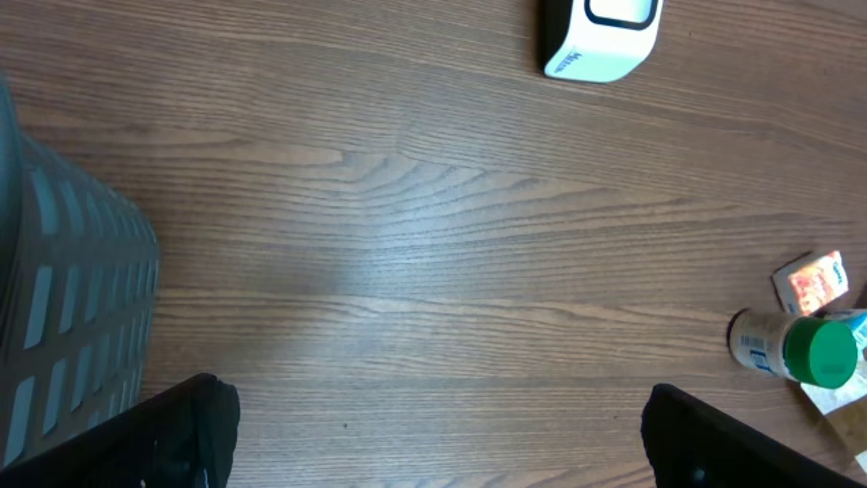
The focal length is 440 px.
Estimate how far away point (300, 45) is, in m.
0.366
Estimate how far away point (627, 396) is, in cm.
45.4
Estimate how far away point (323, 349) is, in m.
0.370
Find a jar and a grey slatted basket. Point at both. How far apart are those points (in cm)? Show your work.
Jar: pixel (802, 347), depth ≈ 41.5 cm
Grey slatted basket: pixel (58, 239), depth ≈ 15.4 cm
Gap in the image plane ≈ 49.4 cm
Depth gap = 41.5 − 15.4 = 26.1 cm
Total distance = √(gap in the image plane² + depth gap²) = √(49.4² + 26.1²) = 55.9 cm
